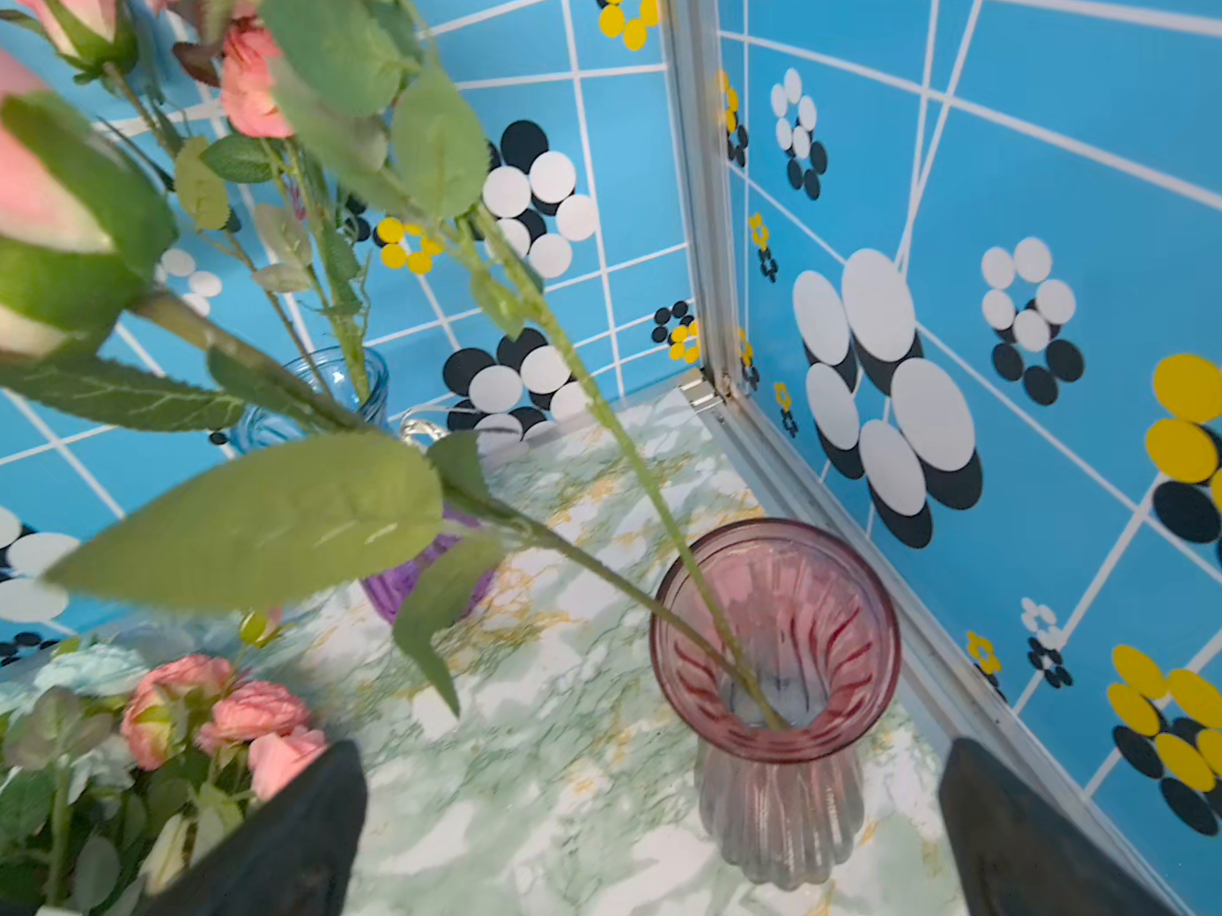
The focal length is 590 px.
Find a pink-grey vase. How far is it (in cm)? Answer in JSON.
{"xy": [806, 604], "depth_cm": 26.8}
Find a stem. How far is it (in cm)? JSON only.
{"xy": [60, 794], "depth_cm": 40.2}
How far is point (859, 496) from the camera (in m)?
0.545
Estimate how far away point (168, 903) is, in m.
0.066
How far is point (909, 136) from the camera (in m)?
0.339
